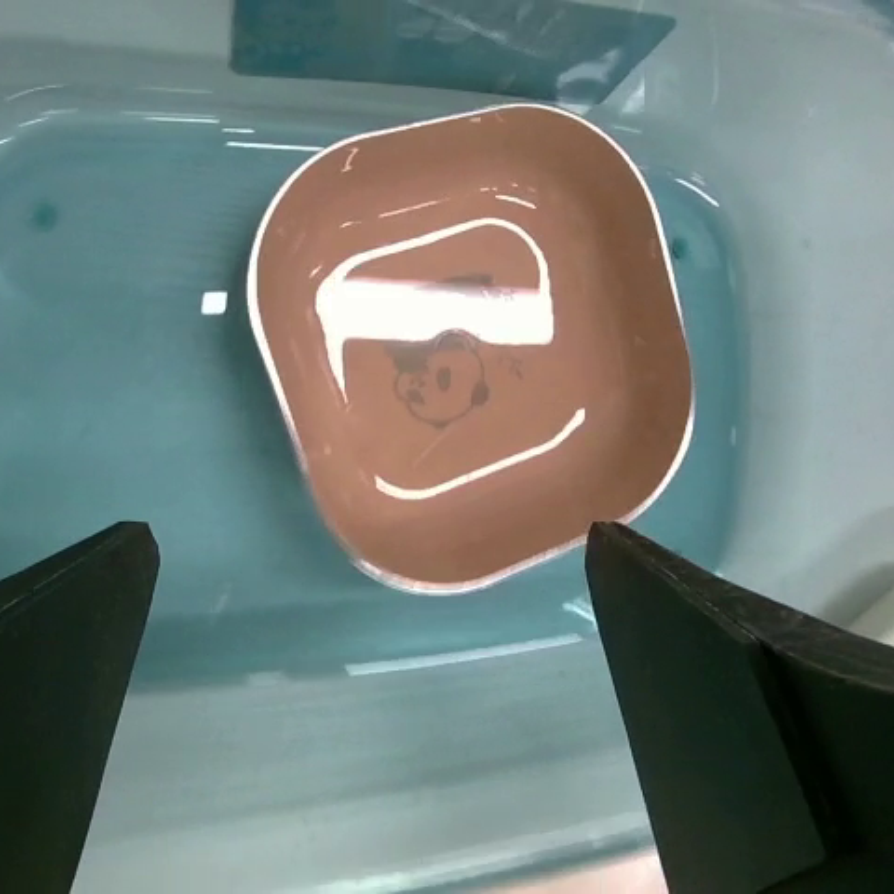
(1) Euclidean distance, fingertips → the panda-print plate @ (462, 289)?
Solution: The gap is 13.2cm.
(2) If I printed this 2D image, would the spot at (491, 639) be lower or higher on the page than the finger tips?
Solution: In the 2D image, the spot at (491, 639) appears lower than the finger tips.
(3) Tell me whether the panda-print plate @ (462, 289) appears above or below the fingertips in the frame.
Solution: The panda-print plate @ (462, 289) appears above the fingertips in the frame.
